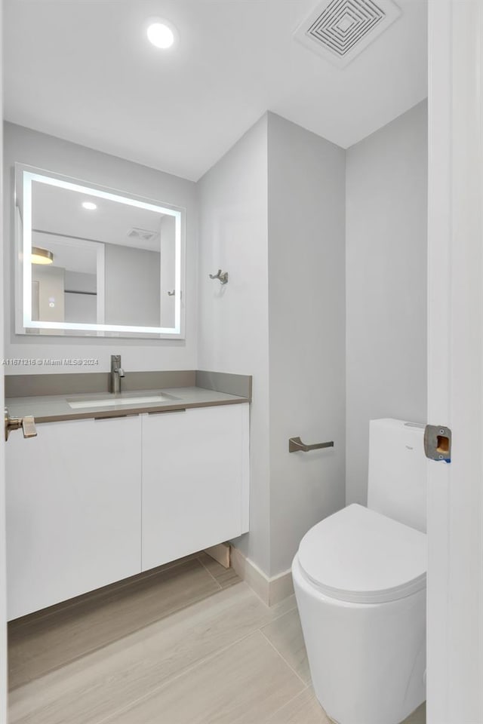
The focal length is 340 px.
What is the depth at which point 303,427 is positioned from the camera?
169 cm

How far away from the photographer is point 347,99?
1516 millimetres

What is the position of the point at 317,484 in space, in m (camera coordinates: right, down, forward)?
(0.39, 0.63, 1.75)

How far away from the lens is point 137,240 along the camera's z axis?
2.06 m

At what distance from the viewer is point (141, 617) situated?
4.85ft

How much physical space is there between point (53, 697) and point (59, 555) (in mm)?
423

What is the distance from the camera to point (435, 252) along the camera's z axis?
0.62m

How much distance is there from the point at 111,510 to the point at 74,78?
1.76 meters

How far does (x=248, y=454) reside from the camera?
1719mm

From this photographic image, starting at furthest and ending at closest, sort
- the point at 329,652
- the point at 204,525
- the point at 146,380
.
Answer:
the point at 146,380
the point at 204,525
the point at 329,652

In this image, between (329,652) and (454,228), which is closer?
(454,228)

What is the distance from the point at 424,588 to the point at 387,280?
1.27m

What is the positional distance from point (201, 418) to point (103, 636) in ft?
3.12

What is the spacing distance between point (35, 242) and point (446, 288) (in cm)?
186

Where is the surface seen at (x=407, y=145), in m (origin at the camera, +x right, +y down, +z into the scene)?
(0.77, -1.01, 1.58)

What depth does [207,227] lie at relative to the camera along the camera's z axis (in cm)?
209

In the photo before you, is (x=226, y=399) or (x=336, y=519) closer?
(x=336, y=519)

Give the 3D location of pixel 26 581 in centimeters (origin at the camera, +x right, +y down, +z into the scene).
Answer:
(-76, 78, 121)

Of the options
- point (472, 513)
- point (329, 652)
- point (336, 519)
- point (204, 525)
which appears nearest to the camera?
point (472, 513)

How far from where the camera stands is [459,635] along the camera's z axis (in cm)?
59

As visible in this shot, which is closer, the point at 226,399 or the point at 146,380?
the point at 226,399

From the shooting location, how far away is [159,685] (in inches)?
46.1

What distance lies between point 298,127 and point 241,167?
327 millimetres
